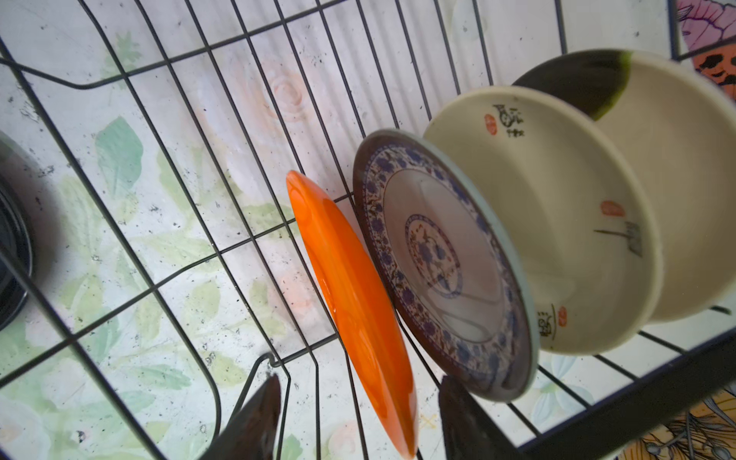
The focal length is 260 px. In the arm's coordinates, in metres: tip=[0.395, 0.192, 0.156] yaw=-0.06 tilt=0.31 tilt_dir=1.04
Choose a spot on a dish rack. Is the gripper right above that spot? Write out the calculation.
Dish rack: pixel (599, 425)
Spot straight below the gripper: (335, 271)
Offset right in the picture ≈ 0.102 m
Offset up in the picture ≈ -0.024 m
Picture right, in the arm's axes = (cos(yaw), sin(yaw)) = (cos(-0.06), sin(-0.06)) = (0.998, -0.060)
Picture up, in the arm's axes = (-sin(yaw), cos(yaw)) = (0.060, 0.998)
Move = offset right × picture right + offset up × picture up = 0.102 × (0.998, -0.060) + (-0.024) × (0.060, 0.998) = (0.100, -0.030) m
Target = tip + move = (0.395, 0.192) + (0.100, -0.030) = (0.495, 0.162) m
Length of the move = √(0.100² + (-0.030)²) = 0.104 m
Lined up (within 0.02 m)? 0.104 ≥ 0.02, so no
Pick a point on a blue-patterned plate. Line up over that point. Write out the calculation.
Blue-patterned plate: pixel (443, 253)
Spot straight below the gripper: (335, 271)
Offset right in the picture ≈ 0.054 m
Offset up in the picture ≈ 0.034 m
Picture right, in the arm's axes = (cos(yaw), sin(yaw)) = (cos(-0.06), sin(-0.06)) = (0.998, -0.060)
Picture up, in the arm's axes = (-sin(yaw), cos(yaw)) = (0.060, 0.998)
Move = offset right × picture right + offset up × picture up = 0.054 × (0.998, -0.060) + 0.034 × (0.060, 0.998) = (0.056, 0.031) m
Target = tip + move = (0.395, 0.192) + (0.056, 0.031) = (0.451, 0.223) m
Length of the move = √(0.056² + 0.031²) = 0.064 m
Lined up before the move (within 0.02 m)? 0.064 ≥ 0.02, so no
